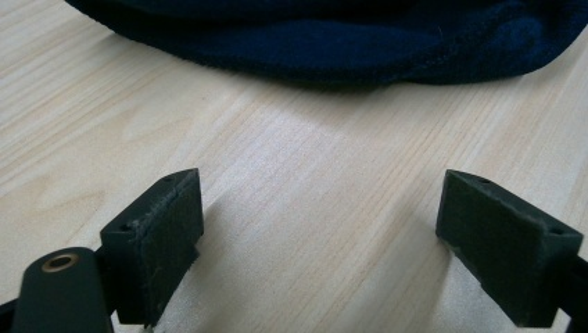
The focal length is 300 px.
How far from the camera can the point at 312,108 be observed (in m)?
0.127

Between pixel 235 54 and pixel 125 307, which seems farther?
pixel 235 54

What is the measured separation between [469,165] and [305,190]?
6.4cm

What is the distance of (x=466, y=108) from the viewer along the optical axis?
128 mm

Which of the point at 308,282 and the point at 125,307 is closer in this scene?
the point at 125,307

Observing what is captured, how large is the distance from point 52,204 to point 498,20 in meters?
0.181

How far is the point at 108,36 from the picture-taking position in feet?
0.474

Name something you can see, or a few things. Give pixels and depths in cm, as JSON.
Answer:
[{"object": "cloth", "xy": [333, 35], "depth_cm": 12.4}]

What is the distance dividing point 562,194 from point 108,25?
19.8 centimetres

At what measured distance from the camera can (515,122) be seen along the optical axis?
12.5 centimetres

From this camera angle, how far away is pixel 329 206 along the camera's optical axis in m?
0.108

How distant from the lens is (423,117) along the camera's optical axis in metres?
0.126

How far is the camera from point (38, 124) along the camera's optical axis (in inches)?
4.81

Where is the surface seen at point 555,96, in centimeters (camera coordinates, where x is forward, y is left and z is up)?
(13.1, -11.5, 3.1)

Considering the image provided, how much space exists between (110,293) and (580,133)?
0.562 ft

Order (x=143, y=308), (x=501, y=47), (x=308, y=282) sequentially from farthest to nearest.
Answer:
(x=501, y=47) > (x=308, y=282) > (x=143, y=308)

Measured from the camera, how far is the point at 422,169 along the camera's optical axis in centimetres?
11.4

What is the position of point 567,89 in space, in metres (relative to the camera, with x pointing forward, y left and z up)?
(0.133, -0.122, 0.034)
